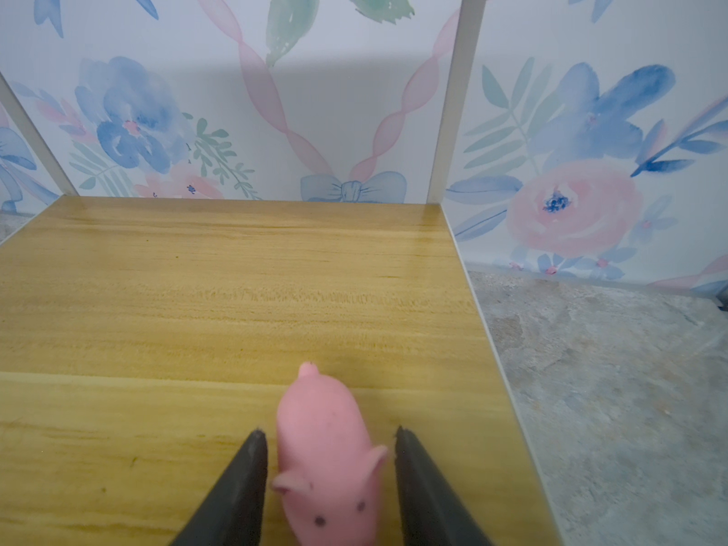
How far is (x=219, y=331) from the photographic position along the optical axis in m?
0.140

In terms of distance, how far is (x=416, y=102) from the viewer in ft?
1.131

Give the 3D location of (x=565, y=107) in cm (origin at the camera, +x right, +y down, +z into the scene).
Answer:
(20.4, -15.9, 33.9)

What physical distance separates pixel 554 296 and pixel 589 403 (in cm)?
13.2

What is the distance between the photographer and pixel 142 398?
0.115m

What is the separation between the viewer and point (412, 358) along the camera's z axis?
14.0 cm

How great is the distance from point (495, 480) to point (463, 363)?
0.042 meters

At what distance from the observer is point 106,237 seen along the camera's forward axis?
0.600 ft

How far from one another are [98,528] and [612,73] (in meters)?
0.466

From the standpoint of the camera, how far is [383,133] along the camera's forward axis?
367mm

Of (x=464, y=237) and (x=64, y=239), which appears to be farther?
(x=464, y=237)

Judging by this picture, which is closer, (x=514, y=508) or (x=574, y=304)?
(x=514, y=508)

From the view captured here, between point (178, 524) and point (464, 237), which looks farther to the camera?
point (464, 237)

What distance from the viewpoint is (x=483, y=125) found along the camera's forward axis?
0.355 m

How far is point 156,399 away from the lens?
0.115 m

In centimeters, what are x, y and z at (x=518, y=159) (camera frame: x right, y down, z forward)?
(17.5, -12.3, 37.5)

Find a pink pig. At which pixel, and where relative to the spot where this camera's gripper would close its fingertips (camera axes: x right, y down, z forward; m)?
[324,449], offset (0.000, -0.005, -0.010)

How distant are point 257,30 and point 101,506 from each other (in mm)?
381
